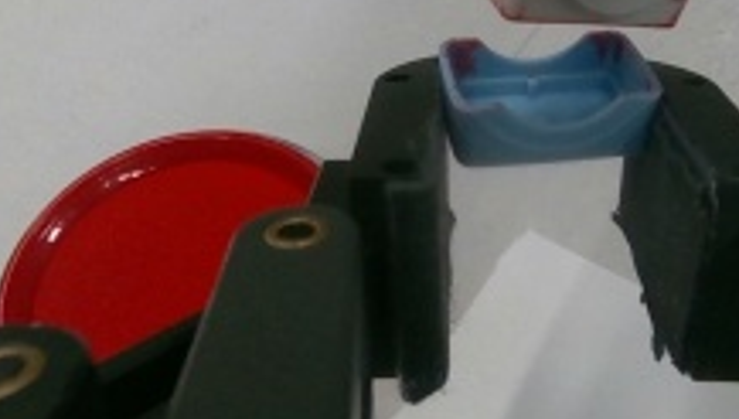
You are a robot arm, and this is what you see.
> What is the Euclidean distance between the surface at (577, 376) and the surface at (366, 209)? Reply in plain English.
Roughly 96 mm in a straight line.
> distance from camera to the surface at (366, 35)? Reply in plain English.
218 mm, roughly.
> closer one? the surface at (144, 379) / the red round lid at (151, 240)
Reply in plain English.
The surface at (144, 379) is closer.
